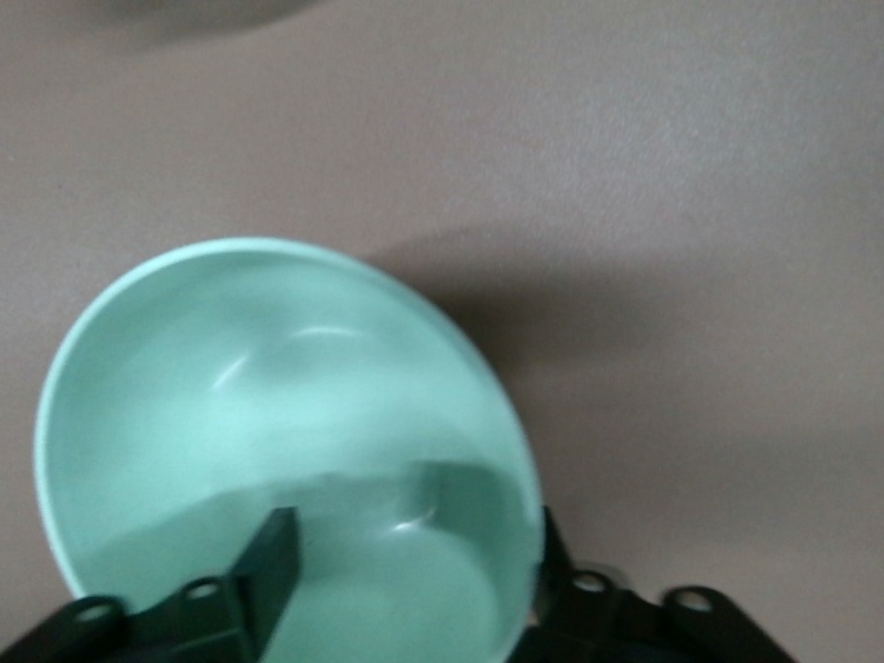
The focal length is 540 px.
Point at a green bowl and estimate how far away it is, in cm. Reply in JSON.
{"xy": [278, 442], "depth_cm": 18.2}
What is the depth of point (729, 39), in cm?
13.8
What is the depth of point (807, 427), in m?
0.151
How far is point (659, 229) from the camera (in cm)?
14.9
